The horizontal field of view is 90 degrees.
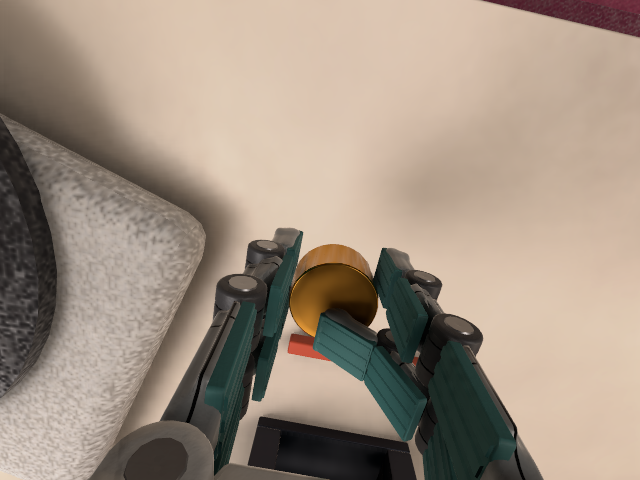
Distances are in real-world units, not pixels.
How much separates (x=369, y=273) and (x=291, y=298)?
0.04 metres

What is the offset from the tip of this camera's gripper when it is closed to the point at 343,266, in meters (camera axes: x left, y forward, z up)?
(-0.004, -0.004, 0.016)

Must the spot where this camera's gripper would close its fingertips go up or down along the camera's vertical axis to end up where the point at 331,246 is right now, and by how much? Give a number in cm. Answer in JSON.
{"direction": "up", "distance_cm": 2.4}

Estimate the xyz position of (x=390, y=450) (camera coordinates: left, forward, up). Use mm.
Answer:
(-72, 324, -214)

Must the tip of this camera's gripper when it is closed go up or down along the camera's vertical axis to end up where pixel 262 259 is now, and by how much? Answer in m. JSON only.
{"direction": "up", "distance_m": 0.020}

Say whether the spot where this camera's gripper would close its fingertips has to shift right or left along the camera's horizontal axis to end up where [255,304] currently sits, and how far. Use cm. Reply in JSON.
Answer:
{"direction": "left", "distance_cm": 2.5}

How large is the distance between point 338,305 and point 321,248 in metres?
0.03

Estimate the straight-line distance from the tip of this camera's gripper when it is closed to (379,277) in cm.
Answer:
2.6

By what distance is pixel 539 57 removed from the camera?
0.22 m

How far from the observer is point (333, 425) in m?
0.33

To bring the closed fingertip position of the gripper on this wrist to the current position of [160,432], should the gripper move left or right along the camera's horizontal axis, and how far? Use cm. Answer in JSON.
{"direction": "left", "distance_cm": 3.0}

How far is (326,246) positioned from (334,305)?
0.03 meters

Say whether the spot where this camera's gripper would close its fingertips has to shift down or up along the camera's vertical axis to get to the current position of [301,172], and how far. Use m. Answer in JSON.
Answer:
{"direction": "up", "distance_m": 0.081}

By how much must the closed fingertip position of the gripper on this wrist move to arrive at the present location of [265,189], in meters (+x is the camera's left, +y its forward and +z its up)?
(0.050, 0.110, 0.068)

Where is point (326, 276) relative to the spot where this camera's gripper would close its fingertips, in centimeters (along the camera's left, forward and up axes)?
(0.3, -0.2, 1.1)

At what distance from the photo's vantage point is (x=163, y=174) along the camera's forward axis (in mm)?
255

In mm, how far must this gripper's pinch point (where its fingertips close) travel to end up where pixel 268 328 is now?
48

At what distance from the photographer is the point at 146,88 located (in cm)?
23.5

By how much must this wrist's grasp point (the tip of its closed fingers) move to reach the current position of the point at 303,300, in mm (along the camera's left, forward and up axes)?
(14, 2, 0)

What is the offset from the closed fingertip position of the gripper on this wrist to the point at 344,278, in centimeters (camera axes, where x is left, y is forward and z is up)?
(-0.5, -0.2, 1.0)
